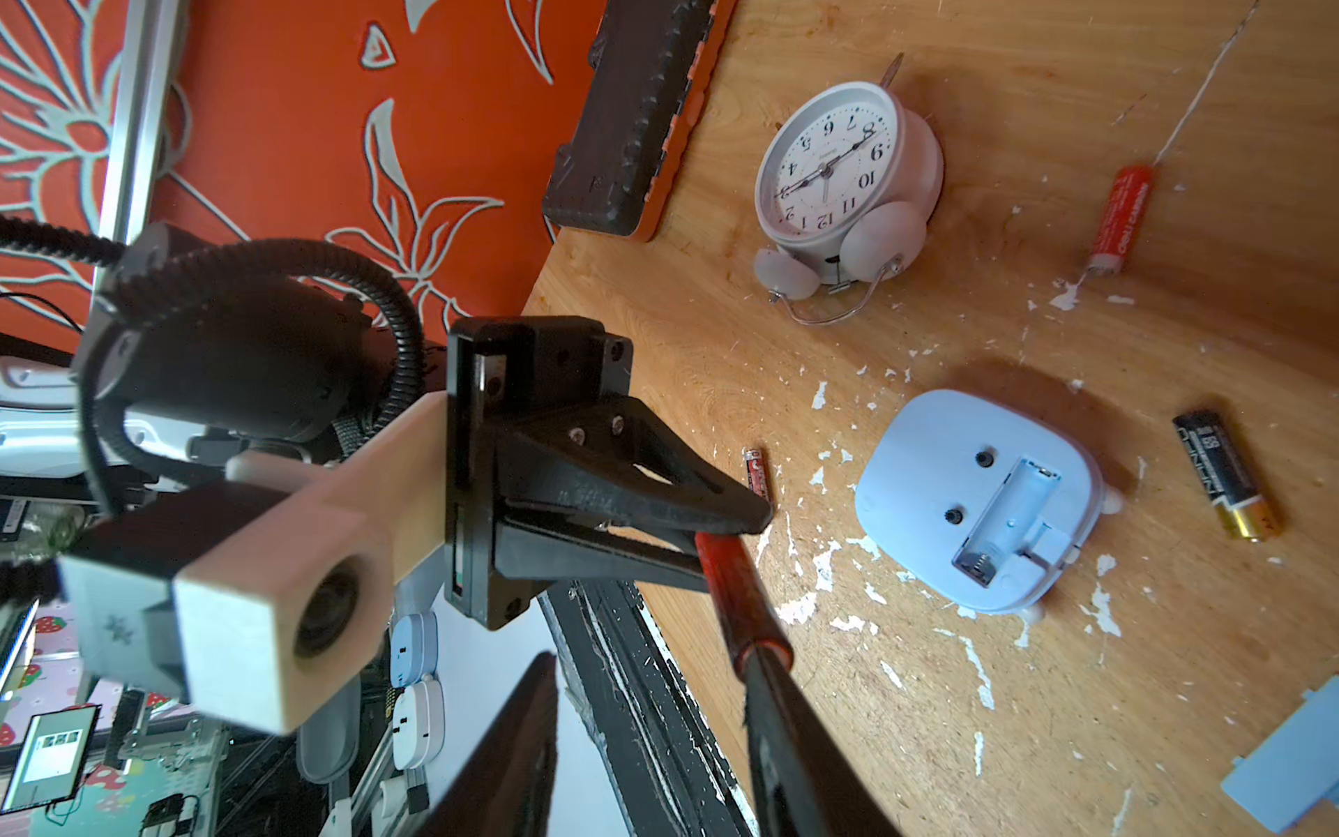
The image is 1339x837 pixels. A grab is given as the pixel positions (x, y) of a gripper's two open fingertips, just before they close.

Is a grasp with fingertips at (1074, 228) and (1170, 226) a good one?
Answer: Yes

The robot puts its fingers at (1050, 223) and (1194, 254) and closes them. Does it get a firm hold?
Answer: Yes

